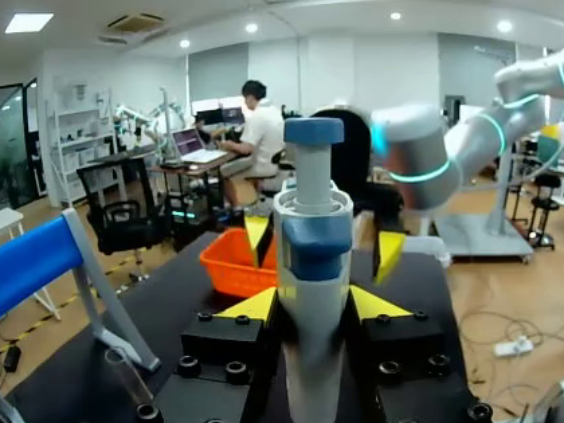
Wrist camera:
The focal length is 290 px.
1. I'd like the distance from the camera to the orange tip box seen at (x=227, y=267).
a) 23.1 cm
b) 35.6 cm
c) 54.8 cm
c) 54.8 cm
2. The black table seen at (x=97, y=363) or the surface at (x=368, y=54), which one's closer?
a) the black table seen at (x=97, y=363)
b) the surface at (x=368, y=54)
a) the black table seen at (x=97, y=363)
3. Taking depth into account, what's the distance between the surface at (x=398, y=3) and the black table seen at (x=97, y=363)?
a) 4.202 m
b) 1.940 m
a) 4.202 m
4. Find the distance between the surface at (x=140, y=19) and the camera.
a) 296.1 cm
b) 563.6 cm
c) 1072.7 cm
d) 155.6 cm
a) 296.1 cm
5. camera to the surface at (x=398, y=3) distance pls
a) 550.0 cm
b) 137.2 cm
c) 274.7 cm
c) 274.7 cm
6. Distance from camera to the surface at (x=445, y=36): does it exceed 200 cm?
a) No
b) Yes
b) Yes
